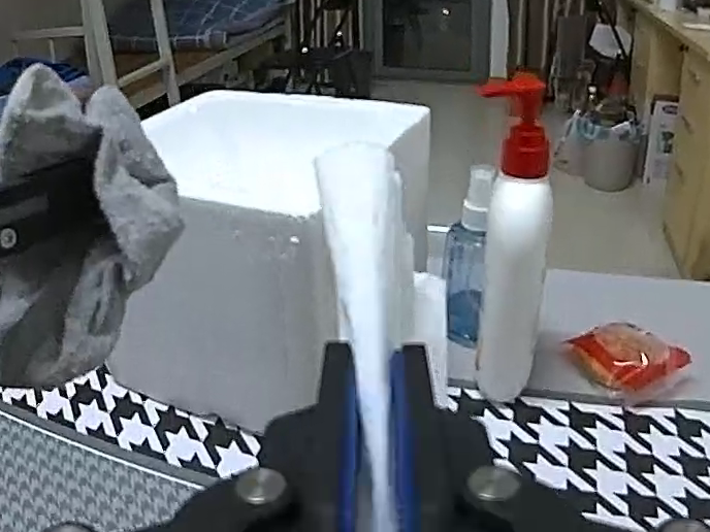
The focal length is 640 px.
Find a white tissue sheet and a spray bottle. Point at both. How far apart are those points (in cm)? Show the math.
White tissue sheet: at (368, 242), depth ≈ 12.9 cm
Spray bottle: at (523, 200), depth ≈ 34.0 cm
Gap across the image ≈ 8.4 cm
Depth gap = 34.0 − 12.9 = 21.1 cm
Straight-line distance = √(gap across the image² + depth gap²) = √(8.4² + 21.1²) = 22.7 cm
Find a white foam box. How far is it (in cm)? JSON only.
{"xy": [230, 326], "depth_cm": 32.3}
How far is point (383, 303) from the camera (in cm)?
12.1
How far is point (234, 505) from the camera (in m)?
0.072
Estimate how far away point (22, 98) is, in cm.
15.0
